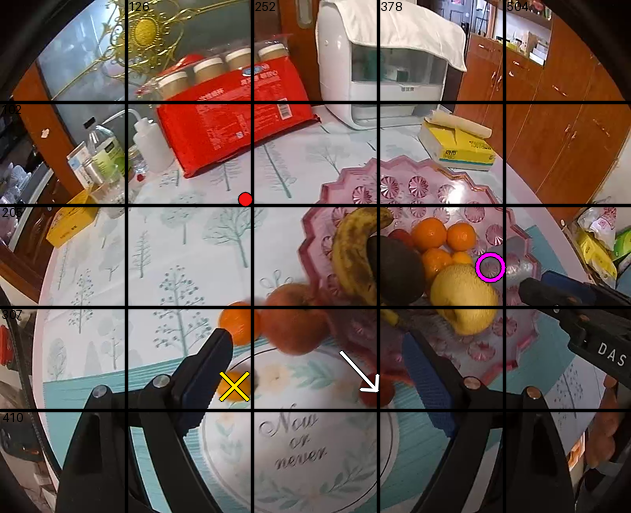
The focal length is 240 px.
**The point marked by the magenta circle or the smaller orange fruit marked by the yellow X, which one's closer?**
the smaller orange fruit marked by the yellow X

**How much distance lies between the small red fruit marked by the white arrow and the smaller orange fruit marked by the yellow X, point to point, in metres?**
roughly 0.130 m

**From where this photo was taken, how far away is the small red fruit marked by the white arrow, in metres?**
roughly 0.190 m

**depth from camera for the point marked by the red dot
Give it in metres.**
roughly 0.350 m

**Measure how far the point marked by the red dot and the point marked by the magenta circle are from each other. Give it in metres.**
roughly 0.355 m

